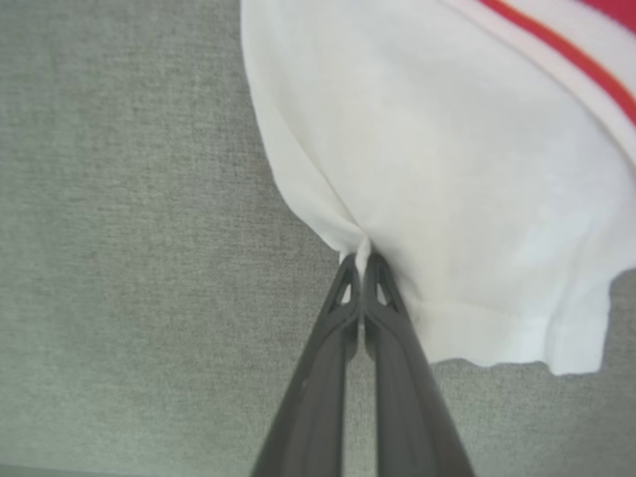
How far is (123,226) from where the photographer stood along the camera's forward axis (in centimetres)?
10.0

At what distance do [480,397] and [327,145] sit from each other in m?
0.098

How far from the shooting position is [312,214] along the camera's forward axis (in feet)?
0.289

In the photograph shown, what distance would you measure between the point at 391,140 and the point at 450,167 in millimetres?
17

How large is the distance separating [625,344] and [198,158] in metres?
0.144

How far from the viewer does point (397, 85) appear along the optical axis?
0.252 ft

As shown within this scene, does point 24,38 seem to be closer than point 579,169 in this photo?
No

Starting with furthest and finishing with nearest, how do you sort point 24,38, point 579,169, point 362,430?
point 362,430
point 24,38
point 579,169

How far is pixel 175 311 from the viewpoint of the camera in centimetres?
10.5

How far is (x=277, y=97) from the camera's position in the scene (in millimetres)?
82

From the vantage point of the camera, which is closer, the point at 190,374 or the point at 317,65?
the point at 317,65

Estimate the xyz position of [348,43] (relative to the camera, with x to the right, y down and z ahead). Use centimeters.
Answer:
(0.7, -4.7, 7.6)

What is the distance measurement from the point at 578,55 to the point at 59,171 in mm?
140

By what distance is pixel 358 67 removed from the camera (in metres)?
0.077

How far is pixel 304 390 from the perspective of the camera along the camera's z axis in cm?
6.0

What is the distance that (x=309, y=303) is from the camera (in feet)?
0.316

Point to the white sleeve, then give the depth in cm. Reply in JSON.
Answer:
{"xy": [466, 199], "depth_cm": 8.1}

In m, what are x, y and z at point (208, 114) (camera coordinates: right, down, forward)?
(-0.028, -0.032, 0.087)
